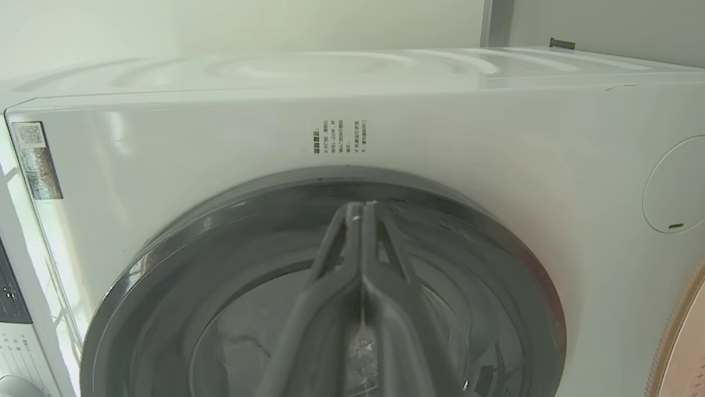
What's the range from the camera to the spot at pixel (258, 300)? Reply in plain English. Somewhere near 17.0 inches.
How far is the spot at pixel (381, 131) located from the spot at pixel (462, 85)? Reply in plain English. Roughly 3.5 inches in a straight line.
How far does the spot at pixel (352, 126) lie from the point of view of this shot? Reply in plain English. Maybe 14.5 inches.
I'm wondering how far the spot at pixel (352, 126) is from the spot at pixel (481, 374). Reply in plain English. Roughly 12.7 inches in a straight line.
Would you say the spot at pixel (481, 374) sits under 8 inches away from the camera? Reply YES or NO. NO
Distance, the spot at pixel (258, 300) to the spot at pixel (61, 334)? Reply in plain English. I get 7.8 inches.
Camera-to-spot at pixel (495, 109) range? Reply in plain English. About 14.8 inches from the camera.
Give the depth of the spot at pixel (381, 131) relative to the camera. Reply in plain English. The depth is 14.7 inches.
